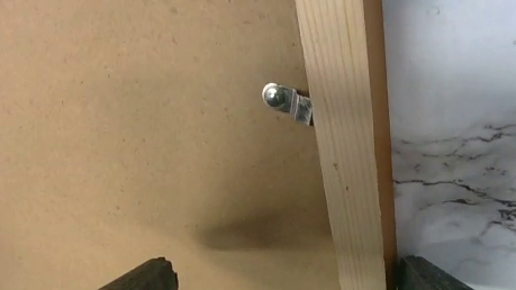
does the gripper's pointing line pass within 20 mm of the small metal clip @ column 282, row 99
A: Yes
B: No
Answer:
B
